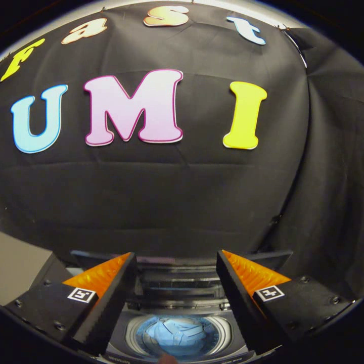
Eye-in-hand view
In this picture, how far from the camera is the black cloth wall seen at <154, 203>? [mm]
=> 677 millimetres
depth from camera for the spot at pixel <65, 127>
[mm]
=> 496 millimetres
Checking: how far is the spot at pixel <232, 232> from my camera right now? [mm]
=> 802 millimetres
How much distance separates the camera from the spot at pixel <126, 127>? [mm]
=> 539 millimetres
Range to the spot at pixel <148, 84>? [mm]
=> 479 millimetres
Report the depth value at the spot at pixel <171, 99>. [mm]
=> 515 millimetres
What's the 3D distance the spot at pixel <232, 232> to the spot at pixel <171, 99>? [mm]
=> 759 millimetres
